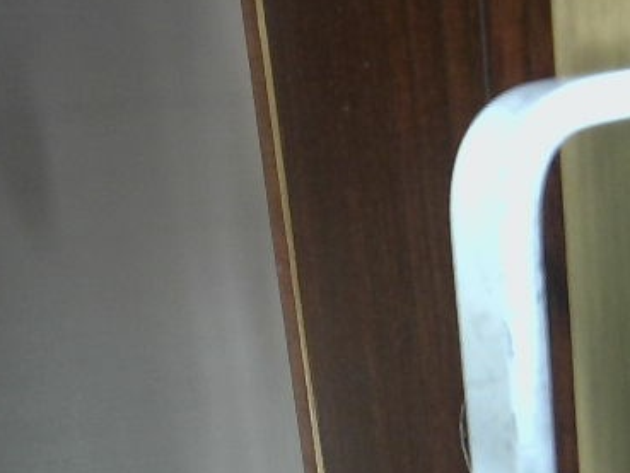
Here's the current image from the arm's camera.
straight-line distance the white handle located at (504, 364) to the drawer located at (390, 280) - 9 cm
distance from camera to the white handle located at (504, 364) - 12 cm
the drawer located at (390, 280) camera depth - 22 cm
